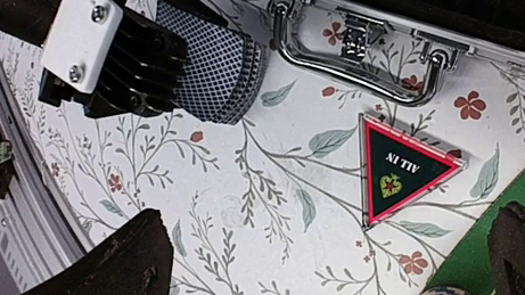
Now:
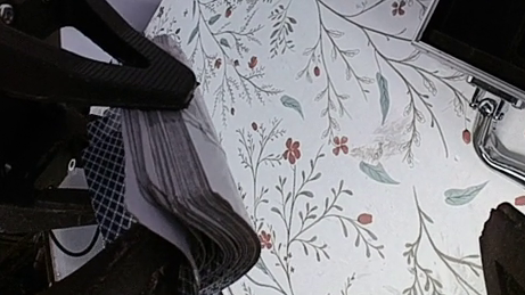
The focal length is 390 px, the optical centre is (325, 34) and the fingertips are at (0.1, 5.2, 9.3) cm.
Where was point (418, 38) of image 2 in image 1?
out of view
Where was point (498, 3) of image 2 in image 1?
out of view
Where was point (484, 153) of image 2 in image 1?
[285, 51]
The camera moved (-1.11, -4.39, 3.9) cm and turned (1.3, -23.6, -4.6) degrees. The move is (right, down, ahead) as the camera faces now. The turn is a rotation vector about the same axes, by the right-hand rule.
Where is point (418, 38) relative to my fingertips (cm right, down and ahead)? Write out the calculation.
In image 1: out of view, so can't triangulate
Estimated depth ≈ 21.1 cm
Right of the camera = (x - centre x) * depth / focal length = (418 - 325) * 21.1 / 390 = 5.0 cm
Down from the camera = (y - centre y) * depth / focal length = (38 - 34) * 21.1 / 390 = 0.2 cm
From the fingertips = (right, down, depth) - fingertips = (5.0, 0.2, 21.1) - (0.1, 5.2, 9.3) = (4.9, -5.0, 11.8) cm
Between the fingers? no
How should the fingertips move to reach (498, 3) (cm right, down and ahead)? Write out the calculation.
In image 1: out of view, so can't triangulate
Estimated depth ≈ 20.5 cm
Right of the camera ≈ 9.8 cm
Down from the camera ≈ -1.7 cm
From the fingertips = (right, down, depth) - fingertips = (9.8, -1.7, 20.5) - (0.1, 5.2, 9.3) = (9.7, -6.9, 11.2) cm
Between the fingers? no
